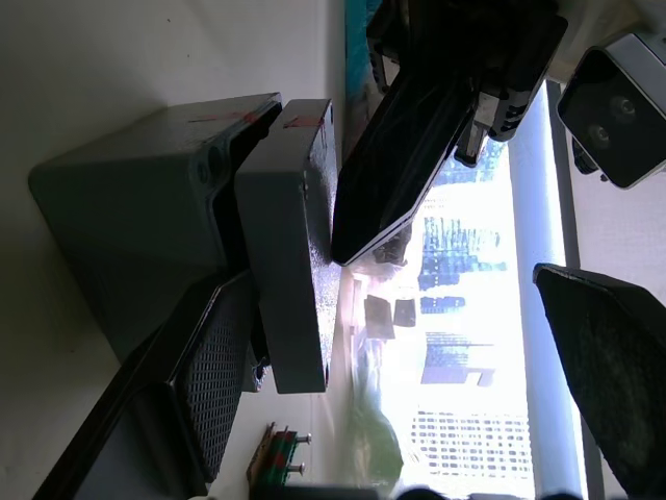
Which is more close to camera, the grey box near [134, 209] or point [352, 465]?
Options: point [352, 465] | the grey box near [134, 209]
the grey box near [134, 209]
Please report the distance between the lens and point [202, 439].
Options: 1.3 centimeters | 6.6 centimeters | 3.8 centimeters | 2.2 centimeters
6.6 centimeters
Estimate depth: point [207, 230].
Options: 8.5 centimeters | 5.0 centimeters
8.5 centimeters
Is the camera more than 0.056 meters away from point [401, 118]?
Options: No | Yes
Yes
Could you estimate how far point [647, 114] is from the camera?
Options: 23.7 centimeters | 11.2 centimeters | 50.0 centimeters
11.2 centimeters
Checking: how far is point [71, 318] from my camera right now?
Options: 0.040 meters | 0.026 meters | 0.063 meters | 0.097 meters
0.097 meters
